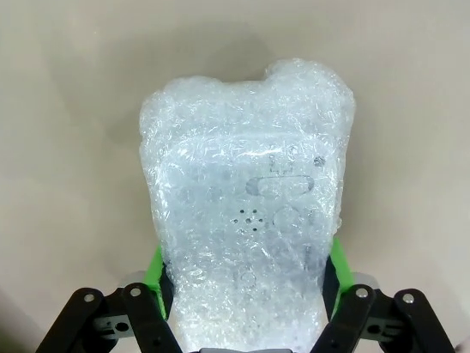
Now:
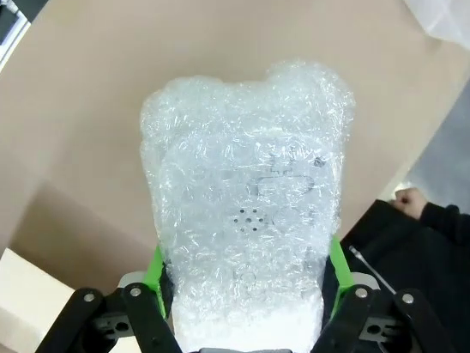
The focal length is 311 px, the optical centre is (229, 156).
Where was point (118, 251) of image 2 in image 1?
[10, 319]
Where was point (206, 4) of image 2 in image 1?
out of view
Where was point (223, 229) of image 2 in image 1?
moved
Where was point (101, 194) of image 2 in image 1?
out of view
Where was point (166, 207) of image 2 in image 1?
moved
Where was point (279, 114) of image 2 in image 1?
moved
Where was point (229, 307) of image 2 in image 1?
moved
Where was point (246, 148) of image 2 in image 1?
moved
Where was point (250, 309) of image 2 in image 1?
moved
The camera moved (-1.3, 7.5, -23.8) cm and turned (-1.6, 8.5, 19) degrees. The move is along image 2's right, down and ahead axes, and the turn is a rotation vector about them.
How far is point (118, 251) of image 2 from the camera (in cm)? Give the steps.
In image 1: (10, 319)
Lens distortion: too large to triangulate
Depth ≈ 42.8 cm
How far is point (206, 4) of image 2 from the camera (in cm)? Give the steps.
In image 1: out of view, so can't triangulate
Depth ≈ 35.9 cm
